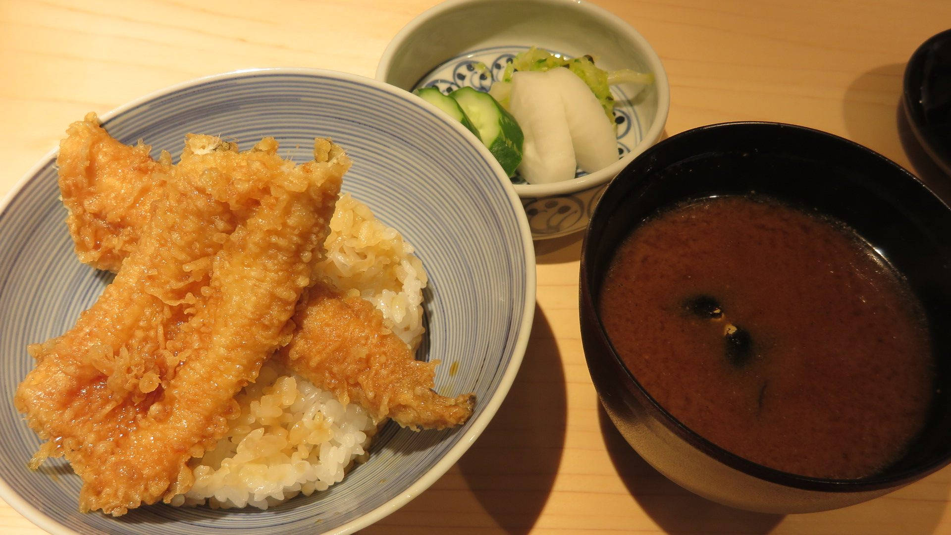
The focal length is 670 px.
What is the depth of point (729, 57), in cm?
29.0
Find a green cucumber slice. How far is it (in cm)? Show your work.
Position in the image: (493, 127)
Endpoints: (464, 87), (519, 163)
Size in pixels = sqrt((519 - 464)^2 + (163 - 87)^2) = 94 px
Actual size ≈ 3.3 cm
Distance from the camera = focal length * actual size / size in pixels = 670 * 3.3 / 94 = 23.5 cm
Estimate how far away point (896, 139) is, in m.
0.276
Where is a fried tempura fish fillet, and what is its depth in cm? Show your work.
Position in the image: (320, 322)
Endpoints: (60, 156), (462, 422)
Size in pixels = sqrt((462 - 60)^2 + (422 - 156)^2) = 482 px
Actual size ≈ 12.5 cm
Distance from the camera = focal length * actual size / size in pixels = 670 * 12.5 / 482 = 17.4 cm
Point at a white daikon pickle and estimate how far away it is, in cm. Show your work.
Position in the image: (542, 128)
Endpoints: (531, 72), (554, 181)
Size in pixels = sqrt((554 - 531)^2 + (181 - 72)^2) = 111 px
Actual size ≈ 4.1 cm
Distance from the camera = focal length * actual size / size in pixels = 670 * 4.1 / 111 = 24.7 cm
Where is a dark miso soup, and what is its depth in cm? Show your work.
Position in the image: (773, 336)
Endpoints: (619, 247), (922, 419)
Size in pixels = sqrt((922 - 619)^2 + (419 - 247)^2) = 348 px
Actual size ≈ 8.7 cm
Distance from the camera = focal length * actual size / size in pixels = 670 * 8.7 / 348 = 16.7 cm
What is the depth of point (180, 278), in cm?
16.6
